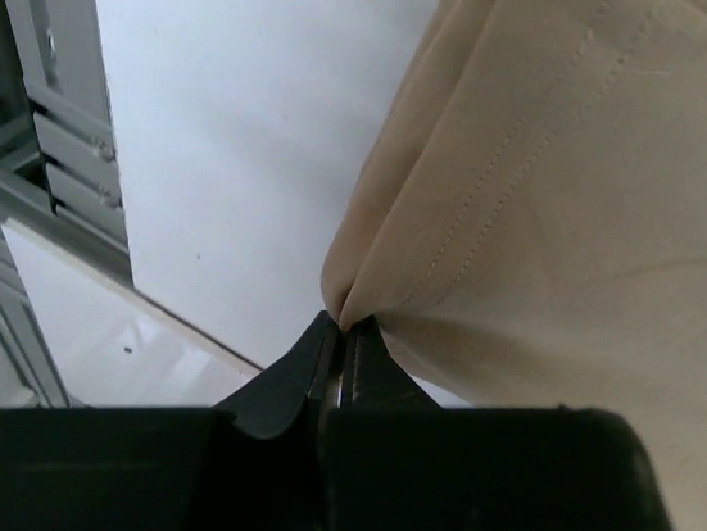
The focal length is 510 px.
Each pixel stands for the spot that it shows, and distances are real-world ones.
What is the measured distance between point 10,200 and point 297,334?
17.7 centimetres

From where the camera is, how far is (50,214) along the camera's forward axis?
0.260 metres

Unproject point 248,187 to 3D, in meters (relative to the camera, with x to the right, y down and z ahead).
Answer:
(-0.033, -0.024, 0.158)

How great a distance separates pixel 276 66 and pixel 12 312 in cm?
32.3

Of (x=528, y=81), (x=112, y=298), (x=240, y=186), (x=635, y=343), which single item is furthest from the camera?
(x=112, y=298)

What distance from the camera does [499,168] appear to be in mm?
112

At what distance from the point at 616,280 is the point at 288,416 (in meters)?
0.085

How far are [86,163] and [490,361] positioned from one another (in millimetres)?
187

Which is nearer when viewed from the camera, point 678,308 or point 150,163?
point 678,308

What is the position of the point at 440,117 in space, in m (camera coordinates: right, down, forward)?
(0.019, -0.032, 0.109)

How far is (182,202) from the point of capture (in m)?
0.178

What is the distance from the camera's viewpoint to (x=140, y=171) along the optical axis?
0.177m

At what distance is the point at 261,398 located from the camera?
0.084m

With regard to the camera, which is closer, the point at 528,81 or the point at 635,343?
the point at 528,81

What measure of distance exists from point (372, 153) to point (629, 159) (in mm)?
57

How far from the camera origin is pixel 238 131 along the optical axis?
0.471 feet

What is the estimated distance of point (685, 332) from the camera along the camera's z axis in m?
0.119

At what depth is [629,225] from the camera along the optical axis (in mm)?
108

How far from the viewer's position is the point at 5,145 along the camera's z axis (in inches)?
10.58

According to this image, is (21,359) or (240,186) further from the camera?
(21,359)

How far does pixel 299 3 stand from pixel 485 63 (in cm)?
4.3

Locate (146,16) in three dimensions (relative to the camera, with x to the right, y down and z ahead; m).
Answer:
(-0.054, -0.065, 0.131)

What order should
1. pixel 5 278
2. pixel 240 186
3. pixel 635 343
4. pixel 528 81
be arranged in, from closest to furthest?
pixel 528 81, pixel 635 343, pixel 240 186, pixel 5 278
